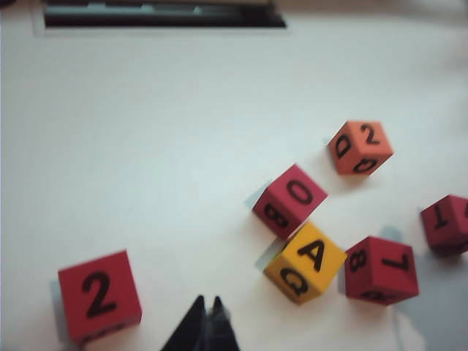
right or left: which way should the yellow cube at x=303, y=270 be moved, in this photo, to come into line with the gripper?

left

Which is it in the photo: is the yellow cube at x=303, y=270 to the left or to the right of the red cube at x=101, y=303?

right

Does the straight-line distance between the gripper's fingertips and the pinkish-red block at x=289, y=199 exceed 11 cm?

yes

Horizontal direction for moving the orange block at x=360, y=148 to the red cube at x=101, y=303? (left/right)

left

